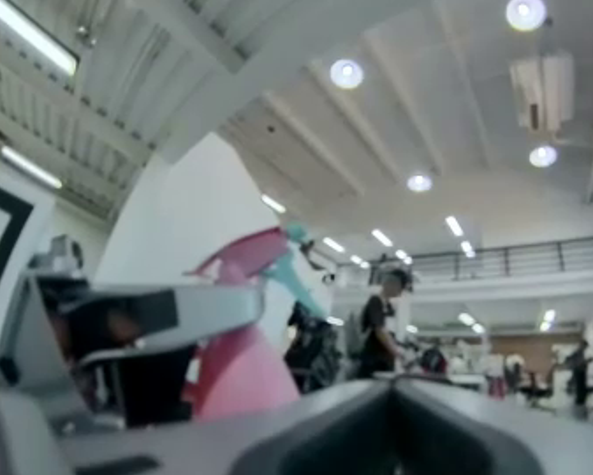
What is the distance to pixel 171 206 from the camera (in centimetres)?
339.7

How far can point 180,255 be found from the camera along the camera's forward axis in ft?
11.43

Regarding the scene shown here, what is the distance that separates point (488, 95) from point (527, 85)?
45.92 inches

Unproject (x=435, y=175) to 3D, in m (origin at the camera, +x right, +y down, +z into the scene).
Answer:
(3.721, -1.810, 6.484)

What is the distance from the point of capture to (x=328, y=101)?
5711 mm

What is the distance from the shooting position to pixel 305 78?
5353mm

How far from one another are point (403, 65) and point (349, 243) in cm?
520.1

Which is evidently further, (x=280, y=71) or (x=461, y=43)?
(x=461, y=43)

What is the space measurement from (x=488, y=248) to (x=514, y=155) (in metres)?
2.49

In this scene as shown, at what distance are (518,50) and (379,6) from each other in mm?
4290

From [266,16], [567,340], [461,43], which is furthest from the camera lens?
[567,340]

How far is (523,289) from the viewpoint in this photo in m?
3.94

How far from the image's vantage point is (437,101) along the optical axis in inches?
181.65

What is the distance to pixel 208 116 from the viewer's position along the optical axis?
210.5cm

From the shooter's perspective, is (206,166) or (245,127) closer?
(206,166)

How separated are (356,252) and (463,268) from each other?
3.50 metres

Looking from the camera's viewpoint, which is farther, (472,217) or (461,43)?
(472,217)

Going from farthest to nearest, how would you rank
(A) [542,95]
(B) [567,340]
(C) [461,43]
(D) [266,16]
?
(B) [567,340]
(C) [461,43]
(A) [542,95]
(D) [266,16]

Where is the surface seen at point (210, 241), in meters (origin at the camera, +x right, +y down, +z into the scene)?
(-1.214, 0.056, 3.889)

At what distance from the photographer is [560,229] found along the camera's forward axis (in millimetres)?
3771

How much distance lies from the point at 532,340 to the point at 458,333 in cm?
203.9

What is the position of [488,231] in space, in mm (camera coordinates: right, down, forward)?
(4354, -189, 4986)

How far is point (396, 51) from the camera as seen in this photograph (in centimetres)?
411.4
